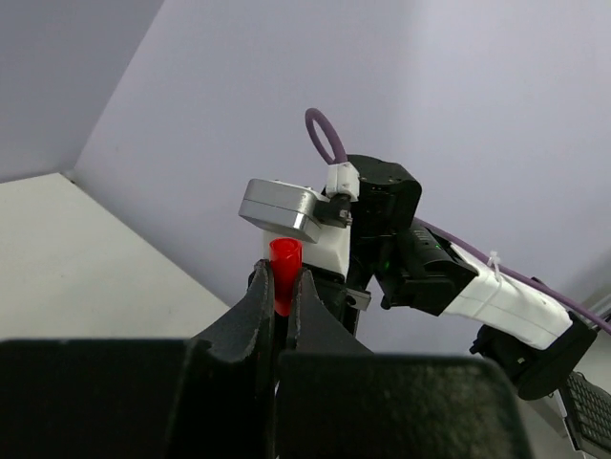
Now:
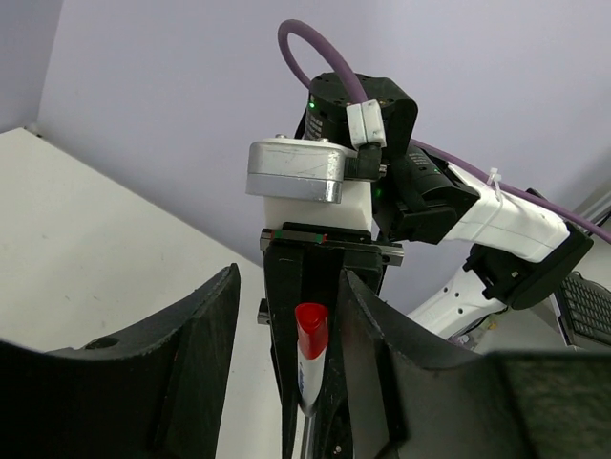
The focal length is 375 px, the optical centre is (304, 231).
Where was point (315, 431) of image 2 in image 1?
moved
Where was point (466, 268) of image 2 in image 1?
[473, 350]
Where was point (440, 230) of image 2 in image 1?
moved
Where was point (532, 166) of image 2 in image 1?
[534, 262]
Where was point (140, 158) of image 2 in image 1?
[163, 213]
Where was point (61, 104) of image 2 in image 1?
[99, 156]
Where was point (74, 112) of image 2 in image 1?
[110, 165]
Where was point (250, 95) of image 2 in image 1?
[276, 168]
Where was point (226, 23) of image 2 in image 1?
[264, 105]
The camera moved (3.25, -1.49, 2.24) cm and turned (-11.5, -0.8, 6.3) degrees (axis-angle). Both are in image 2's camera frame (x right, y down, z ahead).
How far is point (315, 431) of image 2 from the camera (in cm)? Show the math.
Same point in image 1: it moved, so can't triangulate
Depth ≈ 20.7 cm
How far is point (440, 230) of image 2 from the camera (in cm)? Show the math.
Same point in image 1: it moved, so can't triangulate
Depth ≈ 29.9 cm
